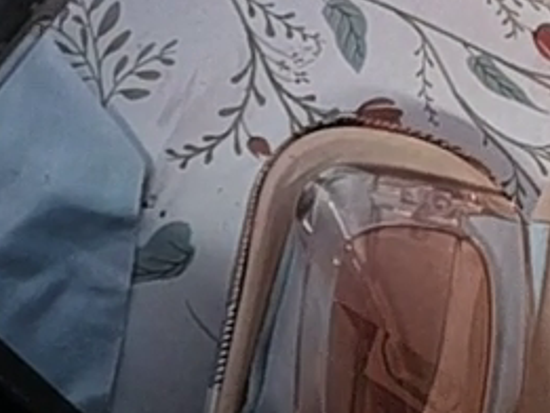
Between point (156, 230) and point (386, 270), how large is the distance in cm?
6.4

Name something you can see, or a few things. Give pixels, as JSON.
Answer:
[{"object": "glasses", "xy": [409, 361]}]

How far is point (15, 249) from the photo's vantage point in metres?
0.173

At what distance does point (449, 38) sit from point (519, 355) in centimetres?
8.9

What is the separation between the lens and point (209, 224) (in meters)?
0.172

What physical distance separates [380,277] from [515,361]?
0.098 feet

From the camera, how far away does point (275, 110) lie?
7.09 inches

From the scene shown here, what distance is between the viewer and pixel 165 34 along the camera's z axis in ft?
0.624

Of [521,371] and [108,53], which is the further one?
[108,53]

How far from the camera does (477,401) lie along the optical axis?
0.408 feet

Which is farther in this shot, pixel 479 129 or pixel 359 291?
pixel 479 129

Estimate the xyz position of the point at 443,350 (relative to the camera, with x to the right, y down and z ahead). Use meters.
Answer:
(0.031, 0.025, 0.128)

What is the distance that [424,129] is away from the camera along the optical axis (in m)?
0.175

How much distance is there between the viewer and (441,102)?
17.7 centimetres

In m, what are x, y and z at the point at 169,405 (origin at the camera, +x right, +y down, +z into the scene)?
(-0.024, 0.046, 0.160)

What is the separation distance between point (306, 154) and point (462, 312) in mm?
43

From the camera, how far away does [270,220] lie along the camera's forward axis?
5.37 inches
